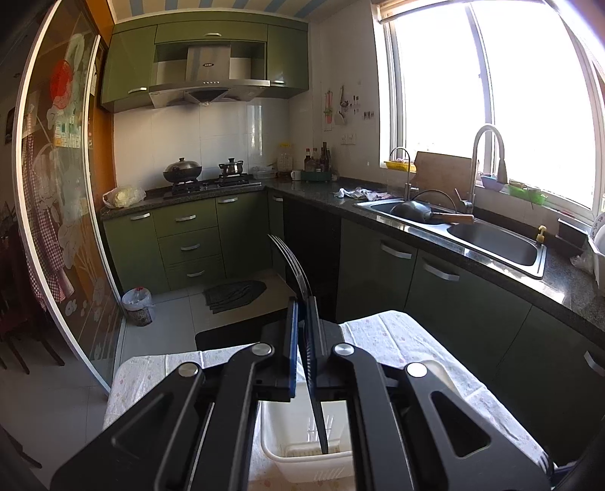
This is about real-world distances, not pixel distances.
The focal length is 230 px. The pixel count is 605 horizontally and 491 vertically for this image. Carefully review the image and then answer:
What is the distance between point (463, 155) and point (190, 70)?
2.004 m

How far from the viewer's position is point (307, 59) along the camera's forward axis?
1599 mm

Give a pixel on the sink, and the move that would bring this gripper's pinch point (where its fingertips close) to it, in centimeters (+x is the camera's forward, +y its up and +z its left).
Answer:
(491, 241), offset (60.2, 5.9, -80.1)

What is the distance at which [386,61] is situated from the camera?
1144mm

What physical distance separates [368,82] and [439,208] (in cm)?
105.1

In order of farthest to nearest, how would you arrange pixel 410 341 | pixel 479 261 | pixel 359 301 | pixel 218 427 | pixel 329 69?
1. pixel 329 69
2. pixel 359 301
3. pixel 479 261
4. pixel 410 341
5. pixel 218 427

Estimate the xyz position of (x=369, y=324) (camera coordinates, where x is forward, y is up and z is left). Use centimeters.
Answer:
(42.7, -15.1, -13.5)

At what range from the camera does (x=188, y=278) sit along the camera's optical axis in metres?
1.657

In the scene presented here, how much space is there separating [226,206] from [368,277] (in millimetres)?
1154

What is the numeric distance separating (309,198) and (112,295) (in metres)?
1.484

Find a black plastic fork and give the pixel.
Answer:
(304,284)

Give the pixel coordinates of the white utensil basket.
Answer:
(302,456)

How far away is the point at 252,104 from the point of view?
190.9 cm

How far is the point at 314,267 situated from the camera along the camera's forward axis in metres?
1.324

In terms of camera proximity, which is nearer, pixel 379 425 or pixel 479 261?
pixel 379 425

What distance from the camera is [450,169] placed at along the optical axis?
95.9 cm

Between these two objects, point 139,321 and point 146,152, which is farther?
point 146,152

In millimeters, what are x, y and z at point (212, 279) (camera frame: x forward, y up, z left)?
(1762, -256, 706)

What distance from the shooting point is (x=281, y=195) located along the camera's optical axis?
148.6 centimetres

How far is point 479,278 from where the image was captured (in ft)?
1.567
